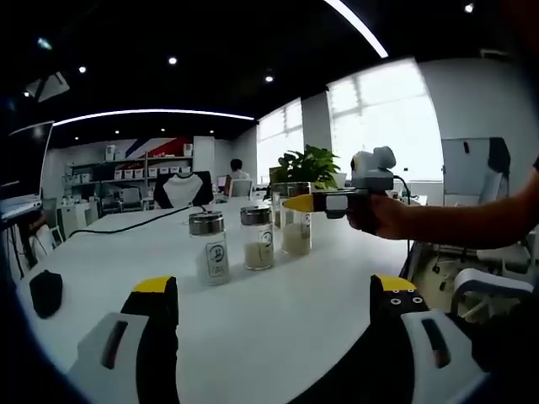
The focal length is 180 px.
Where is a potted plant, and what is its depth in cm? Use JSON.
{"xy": [313, 166], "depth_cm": 101.5}
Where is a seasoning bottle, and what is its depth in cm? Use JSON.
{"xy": [257, 223], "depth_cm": 23.4}
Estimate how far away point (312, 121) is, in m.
2.930
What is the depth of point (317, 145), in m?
2.896
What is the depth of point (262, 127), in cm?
425.1
